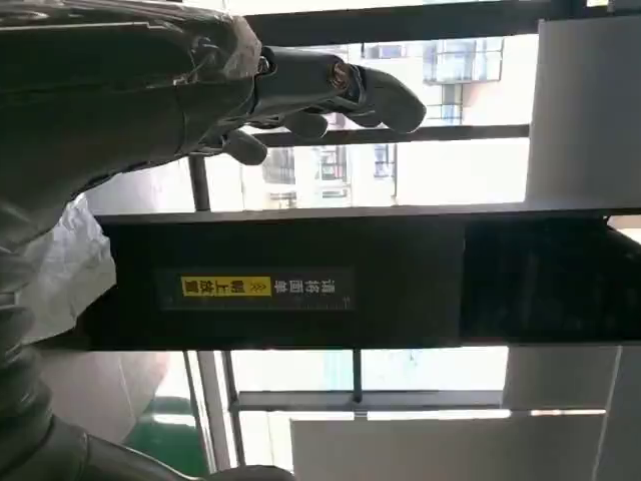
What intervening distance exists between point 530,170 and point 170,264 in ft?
6.42

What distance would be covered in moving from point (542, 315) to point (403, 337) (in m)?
0.14

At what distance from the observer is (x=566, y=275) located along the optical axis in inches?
15.88

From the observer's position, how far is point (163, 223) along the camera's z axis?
1.403ft

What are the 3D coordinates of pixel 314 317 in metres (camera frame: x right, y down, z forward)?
(-0.006, 0.079, 0.442)

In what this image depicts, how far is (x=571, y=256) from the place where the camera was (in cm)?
39.7

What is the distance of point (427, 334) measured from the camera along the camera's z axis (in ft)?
1.43

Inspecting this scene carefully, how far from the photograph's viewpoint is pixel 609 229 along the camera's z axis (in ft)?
1.27

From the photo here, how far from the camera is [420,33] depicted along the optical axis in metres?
2.03

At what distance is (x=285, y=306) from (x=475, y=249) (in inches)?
7.71

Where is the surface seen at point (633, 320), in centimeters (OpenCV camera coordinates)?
(30.6, 7.8, 41.0)

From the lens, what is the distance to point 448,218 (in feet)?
1.31

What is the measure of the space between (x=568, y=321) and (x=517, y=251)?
9.3cm

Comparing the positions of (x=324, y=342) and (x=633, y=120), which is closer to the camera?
(x=324, y=342)

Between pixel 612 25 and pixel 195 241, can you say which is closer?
pixel 195 241

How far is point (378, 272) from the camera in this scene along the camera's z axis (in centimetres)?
42.2

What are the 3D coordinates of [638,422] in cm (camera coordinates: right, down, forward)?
(157.7, 90.3, 207.2)

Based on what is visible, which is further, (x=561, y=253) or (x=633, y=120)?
(x=633, y=120)

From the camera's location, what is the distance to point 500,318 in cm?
42.4

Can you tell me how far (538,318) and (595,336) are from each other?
6.1 centimetres

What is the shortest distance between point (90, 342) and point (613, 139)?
86.74 inches
